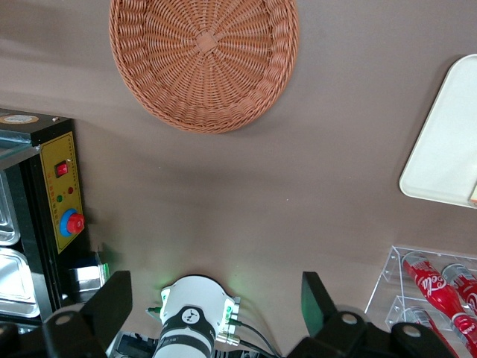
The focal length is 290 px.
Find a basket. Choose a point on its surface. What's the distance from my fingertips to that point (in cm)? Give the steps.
Where the fingertips would meet: pixel (219, 275), depth ≈ 16.3 cm
Basket: pixel (203, 60), depth ≈ 49.9 cm
Ahead = object depth − fingertip depth = 49.9 − 16.3 = 33.6 cm
Right of the fingertips ≈ -5.1 cm
Down from the fingertips ≈ -26.4 cm
Straight-line distance = √(ahead² + right² + down²) = √(33.6² + (-5.1)² + (-26.4)²) = 43.0 cm
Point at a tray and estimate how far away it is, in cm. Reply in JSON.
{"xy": [443, 148], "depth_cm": 54.0}
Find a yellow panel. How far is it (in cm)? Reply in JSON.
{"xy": [63, 198], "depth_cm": 56.3}
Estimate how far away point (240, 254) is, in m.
0.682
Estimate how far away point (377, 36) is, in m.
0.470
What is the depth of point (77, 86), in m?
0.542
